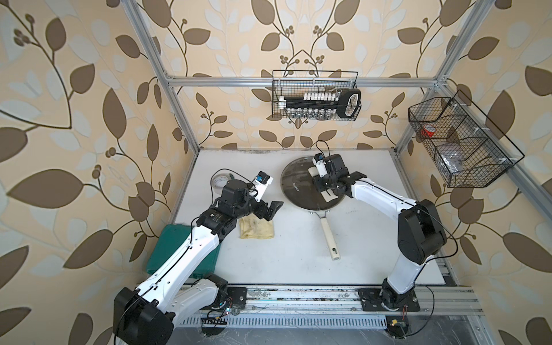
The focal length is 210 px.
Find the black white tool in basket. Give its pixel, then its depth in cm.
(312, 104), 84.7 cm
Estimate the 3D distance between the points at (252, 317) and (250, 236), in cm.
27.7
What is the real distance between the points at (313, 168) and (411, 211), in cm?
48.0
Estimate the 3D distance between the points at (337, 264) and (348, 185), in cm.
36.8
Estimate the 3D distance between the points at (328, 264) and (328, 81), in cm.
76.1
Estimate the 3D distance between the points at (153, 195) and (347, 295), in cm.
86.0
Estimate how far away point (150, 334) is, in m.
0.375
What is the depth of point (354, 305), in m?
0.741
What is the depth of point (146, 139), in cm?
83.6
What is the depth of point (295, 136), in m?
1.191
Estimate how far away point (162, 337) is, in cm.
41.2
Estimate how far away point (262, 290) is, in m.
0.778
